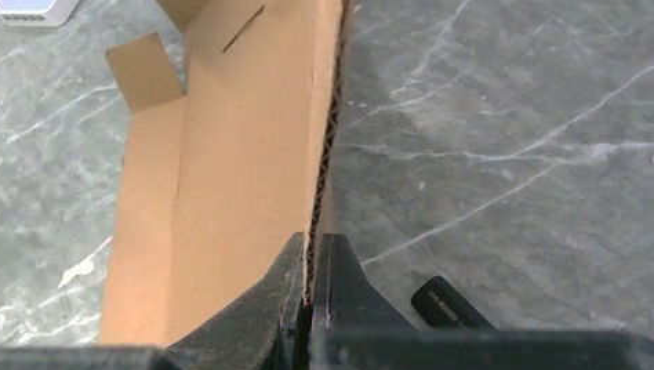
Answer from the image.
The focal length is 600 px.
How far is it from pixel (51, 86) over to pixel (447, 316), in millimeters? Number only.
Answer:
471
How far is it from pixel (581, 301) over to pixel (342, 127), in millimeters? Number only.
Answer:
202
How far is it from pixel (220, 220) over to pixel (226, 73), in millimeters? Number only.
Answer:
124
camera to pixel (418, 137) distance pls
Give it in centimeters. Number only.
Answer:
40.9
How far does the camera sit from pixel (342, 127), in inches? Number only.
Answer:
17.2
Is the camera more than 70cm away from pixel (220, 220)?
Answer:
no
